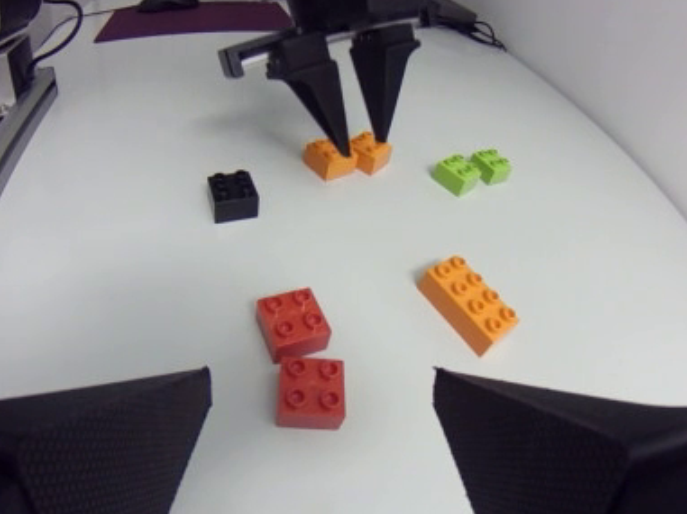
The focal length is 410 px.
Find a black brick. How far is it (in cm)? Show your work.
Pixel: (233, 193)
Opposite edges: (212, 199), (256, 192)
Size in the image = √((256 − 212)² + (199 − 192)²) = 45 px
Actual size ≈ 3.1 cm
Distance from the camera = focal length × actual size / size in the image = 410 × 3.1 / 45 = 28.2 cm
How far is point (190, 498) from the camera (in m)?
0.16
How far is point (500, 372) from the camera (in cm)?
23.7
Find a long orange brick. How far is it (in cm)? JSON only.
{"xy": [469, 303], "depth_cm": 24.3}
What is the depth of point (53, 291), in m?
0.22
